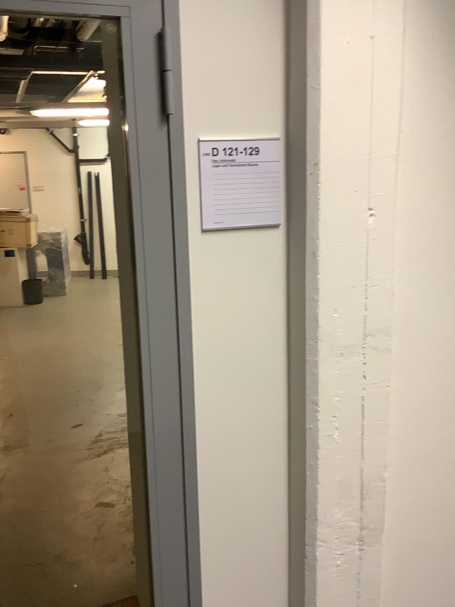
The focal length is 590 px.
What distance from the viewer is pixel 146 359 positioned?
1.46 m

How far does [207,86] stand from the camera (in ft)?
4.49

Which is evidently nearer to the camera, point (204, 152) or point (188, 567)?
point (204, 152)

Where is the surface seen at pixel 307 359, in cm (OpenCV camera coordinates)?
(20, 14, 150)

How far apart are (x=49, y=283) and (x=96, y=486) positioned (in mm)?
1305

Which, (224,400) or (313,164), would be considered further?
(224,400)

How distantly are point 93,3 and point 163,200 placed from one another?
436 millimetres

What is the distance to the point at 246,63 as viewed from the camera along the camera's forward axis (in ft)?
4.57

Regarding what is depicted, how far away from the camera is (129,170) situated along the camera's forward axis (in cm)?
152

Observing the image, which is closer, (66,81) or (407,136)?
(407,136)

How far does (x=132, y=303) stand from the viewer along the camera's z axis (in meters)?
1.92

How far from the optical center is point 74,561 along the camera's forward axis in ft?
9.94

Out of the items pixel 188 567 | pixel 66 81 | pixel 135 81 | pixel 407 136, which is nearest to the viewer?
pixel 135 81

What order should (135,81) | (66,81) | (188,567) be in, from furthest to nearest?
(66,81) → (188,567) → (135,81)

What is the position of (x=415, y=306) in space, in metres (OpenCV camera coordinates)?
(0.51, 0.01, 1.60)

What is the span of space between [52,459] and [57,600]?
142 cm

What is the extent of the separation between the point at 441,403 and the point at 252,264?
2.33 ft

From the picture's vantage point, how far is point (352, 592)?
1.72 m

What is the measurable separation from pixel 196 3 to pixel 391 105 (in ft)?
1.71

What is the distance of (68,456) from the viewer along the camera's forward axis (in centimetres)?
410

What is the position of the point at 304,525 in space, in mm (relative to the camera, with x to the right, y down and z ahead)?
(212, 608, 1630)

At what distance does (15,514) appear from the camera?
3471 mm

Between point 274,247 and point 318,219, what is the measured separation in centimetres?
15
